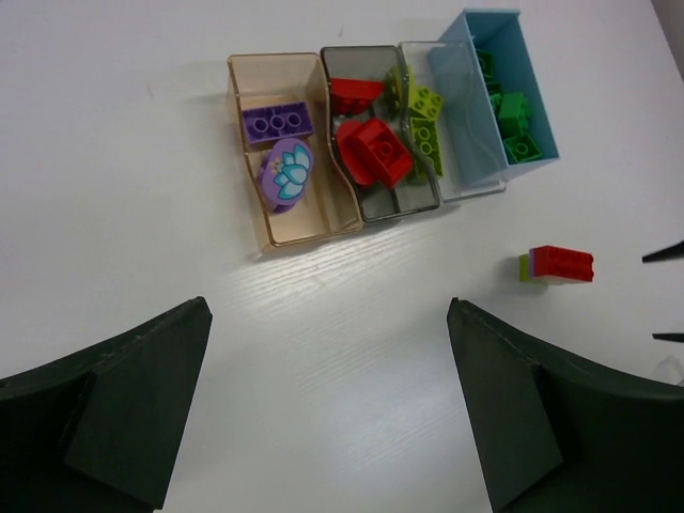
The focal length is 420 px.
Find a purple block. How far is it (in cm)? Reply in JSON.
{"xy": [267, 123], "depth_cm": 38.0}
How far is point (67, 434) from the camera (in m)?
0.07
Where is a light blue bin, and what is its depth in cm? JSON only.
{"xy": [493, 31], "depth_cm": 46.3}
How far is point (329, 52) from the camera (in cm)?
36.9
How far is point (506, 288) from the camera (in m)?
0.47
